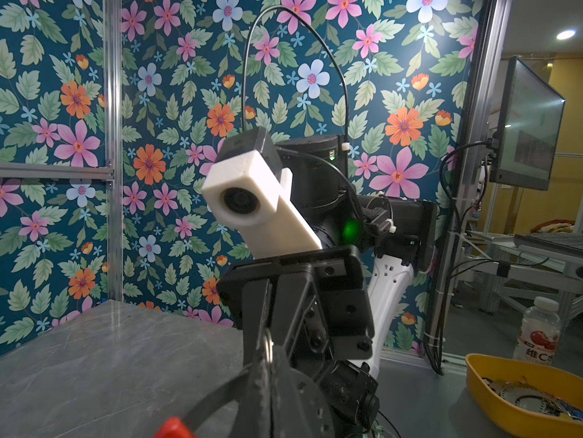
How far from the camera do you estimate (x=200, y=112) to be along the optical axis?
0.717 metres

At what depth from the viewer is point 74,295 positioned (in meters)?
0.681

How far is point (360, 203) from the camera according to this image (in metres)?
0.283

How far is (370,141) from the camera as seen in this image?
26.18 inches

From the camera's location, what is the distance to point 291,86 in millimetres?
672

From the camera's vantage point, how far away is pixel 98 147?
721mm

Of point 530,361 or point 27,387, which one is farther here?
point 530,361

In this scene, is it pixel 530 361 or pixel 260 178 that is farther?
pixel 530 361

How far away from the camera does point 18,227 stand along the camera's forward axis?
1.753ft

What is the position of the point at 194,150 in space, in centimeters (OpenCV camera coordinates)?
(-30.1, -19.5, 73.4)

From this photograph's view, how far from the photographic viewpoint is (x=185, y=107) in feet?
2.366

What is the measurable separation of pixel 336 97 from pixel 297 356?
644 mm

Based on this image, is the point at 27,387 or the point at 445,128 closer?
the point at 27,387

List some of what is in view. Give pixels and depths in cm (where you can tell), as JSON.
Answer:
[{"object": "yellow tray", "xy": [482, 375]}, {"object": "bottle", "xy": [539, 329], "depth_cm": 65.5}]

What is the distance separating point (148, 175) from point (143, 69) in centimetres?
30.4

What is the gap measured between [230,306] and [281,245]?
2.24 inches

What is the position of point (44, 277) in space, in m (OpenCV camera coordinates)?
(-0.659, 0.146, 0.598)

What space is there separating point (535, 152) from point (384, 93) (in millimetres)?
343
